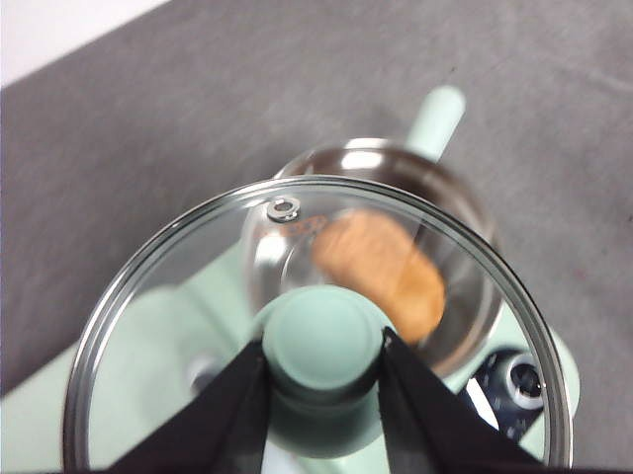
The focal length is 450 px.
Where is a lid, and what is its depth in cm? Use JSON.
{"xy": [183, 306], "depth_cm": 30.7}
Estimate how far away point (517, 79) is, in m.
0.520
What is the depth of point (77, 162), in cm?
43.4
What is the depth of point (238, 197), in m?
0.170
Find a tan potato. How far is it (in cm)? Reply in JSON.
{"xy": [363, 251], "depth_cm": 24.2}
